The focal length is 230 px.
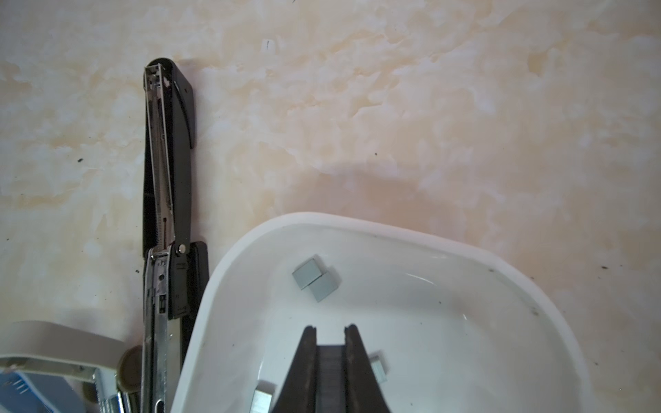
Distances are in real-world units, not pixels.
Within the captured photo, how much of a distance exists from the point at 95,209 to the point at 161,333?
127 millimetres

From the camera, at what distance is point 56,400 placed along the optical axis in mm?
147

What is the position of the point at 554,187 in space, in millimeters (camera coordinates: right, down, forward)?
(160, -13, 164)

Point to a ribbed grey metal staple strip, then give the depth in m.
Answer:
(331,372), 0.073 m

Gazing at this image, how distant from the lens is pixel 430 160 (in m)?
0.175

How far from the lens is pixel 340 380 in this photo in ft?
0.234

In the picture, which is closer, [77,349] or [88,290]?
[77,349]

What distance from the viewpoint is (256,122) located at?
0.640 feet

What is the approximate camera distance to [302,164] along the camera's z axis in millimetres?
185

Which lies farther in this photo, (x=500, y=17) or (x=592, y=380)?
(x=500, y=17)

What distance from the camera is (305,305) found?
0.542 feet

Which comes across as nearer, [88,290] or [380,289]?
[380,289]

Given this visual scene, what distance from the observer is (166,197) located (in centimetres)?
16.1

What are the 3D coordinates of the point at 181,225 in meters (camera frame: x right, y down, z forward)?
(-0.104, 0.012, 0.163)

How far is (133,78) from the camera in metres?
0.214

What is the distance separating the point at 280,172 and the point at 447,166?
0.129m

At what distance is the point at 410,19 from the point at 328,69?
8.1 centimetres

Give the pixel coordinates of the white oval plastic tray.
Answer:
[322, 219]

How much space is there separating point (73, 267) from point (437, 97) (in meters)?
0.321
